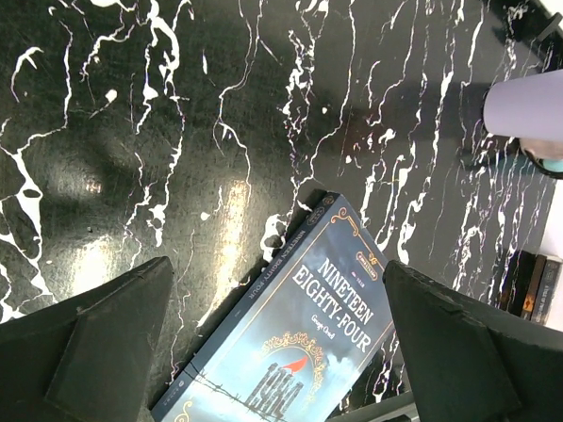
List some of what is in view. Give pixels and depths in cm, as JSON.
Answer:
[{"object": "paperback book", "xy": [292, 358], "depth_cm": 29.1}]

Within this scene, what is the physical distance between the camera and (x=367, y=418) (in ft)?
1.349

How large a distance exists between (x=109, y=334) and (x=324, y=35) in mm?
257

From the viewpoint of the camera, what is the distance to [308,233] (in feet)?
0.929

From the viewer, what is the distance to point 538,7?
0.419 metres

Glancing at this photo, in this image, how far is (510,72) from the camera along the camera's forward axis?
45.2 centimetres

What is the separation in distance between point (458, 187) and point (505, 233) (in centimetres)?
16.7

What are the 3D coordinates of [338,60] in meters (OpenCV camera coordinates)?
(0.044, -0.118, 0.289)

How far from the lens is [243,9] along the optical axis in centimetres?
23.6

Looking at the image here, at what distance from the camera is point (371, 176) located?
33.5 cm

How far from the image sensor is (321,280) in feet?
0.970

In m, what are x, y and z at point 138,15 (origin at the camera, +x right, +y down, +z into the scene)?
(-0.078, -0.106, 0.201)

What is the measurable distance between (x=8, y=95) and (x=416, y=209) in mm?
348

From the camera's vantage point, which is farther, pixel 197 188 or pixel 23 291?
pixel 197 188

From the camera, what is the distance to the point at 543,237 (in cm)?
62.4

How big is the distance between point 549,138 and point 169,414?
45.2 cm

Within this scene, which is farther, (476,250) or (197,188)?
(476,250)

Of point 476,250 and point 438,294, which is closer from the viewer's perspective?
point 438,294
